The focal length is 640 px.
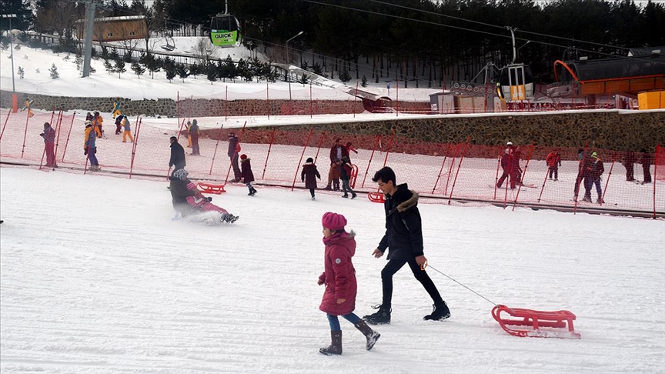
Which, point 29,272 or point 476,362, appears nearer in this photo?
point 476,362

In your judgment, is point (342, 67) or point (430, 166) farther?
point (342, 67)

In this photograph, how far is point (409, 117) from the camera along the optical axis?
31625 millimetres

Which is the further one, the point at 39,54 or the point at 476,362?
the point at 39,54

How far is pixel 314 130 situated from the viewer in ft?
99.0

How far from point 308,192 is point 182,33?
53.9m

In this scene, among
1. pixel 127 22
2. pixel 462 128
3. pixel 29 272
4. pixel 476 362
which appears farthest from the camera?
pixel 127 22

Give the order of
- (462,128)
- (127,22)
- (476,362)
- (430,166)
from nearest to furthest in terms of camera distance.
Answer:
1. (476,362)
2. (430,166)
3. (462,128)
4. (127,22)

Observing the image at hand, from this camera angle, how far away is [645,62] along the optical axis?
117 ft

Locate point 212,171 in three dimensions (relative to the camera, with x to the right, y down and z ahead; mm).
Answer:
(-3874, -507, 20578)

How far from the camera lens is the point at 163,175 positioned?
1870 centimetres

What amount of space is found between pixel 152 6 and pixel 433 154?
45136mm

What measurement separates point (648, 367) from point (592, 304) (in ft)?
6.75

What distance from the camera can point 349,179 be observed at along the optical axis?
17.9 metres

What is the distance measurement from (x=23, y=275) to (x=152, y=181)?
31.4 ft

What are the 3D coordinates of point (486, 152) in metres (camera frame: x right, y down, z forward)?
(7.23, -1.60, 29.97)

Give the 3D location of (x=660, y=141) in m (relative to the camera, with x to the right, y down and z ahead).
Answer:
(15.68, -2.15, 30.56)

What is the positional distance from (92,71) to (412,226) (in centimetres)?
3769

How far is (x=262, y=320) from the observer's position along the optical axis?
704cm

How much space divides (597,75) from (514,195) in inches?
797

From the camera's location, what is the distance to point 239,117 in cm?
3453

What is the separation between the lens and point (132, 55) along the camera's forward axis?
53094 mm

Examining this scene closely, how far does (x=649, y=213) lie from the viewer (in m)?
16.6
